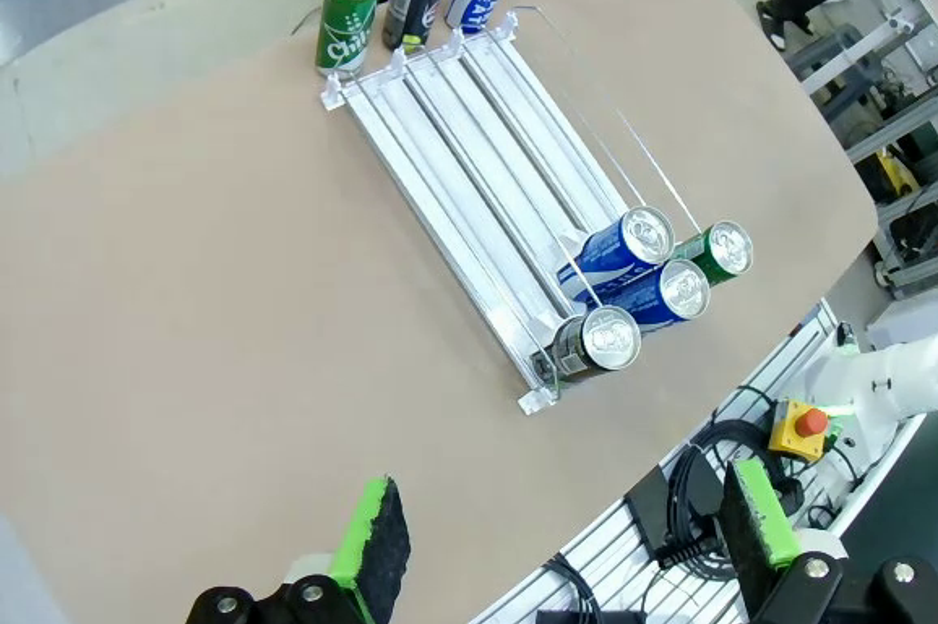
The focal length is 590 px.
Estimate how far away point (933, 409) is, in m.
0.68
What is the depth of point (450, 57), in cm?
60.7
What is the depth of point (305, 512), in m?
0.47
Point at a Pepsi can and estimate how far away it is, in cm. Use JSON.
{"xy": [625, 250], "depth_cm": 47.4}
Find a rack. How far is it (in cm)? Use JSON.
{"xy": [503, 183], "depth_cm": 59.5}
